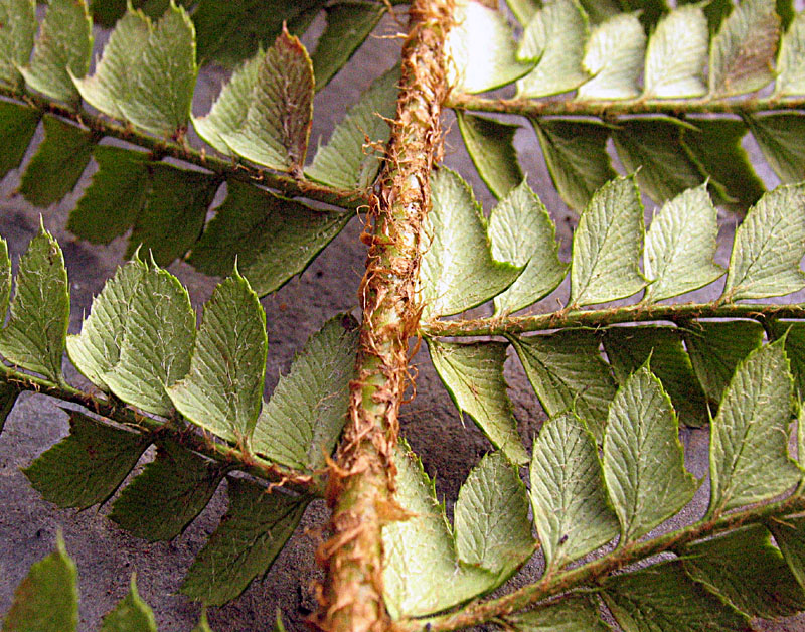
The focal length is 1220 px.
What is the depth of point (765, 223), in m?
0.121
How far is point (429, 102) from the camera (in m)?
0.131
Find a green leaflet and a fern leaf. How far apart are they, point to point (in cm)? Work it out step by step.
Green leaflet: pixel (753, 433), depth ≈ 10.4 cm
Fern leaf: pixel (645, 457), depth ≈ 10.3 cm
Gap in the image plane ≈ 1.0 cm
Depth gap = 10.4 - 10.3 = 0.1 cm
Total distance = sqrt(gap in the image plane^2 + depth gap^2) = sqrt(1.0^2 + 0.1^2) = 1.0 cm
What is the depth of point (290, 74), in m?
0.127
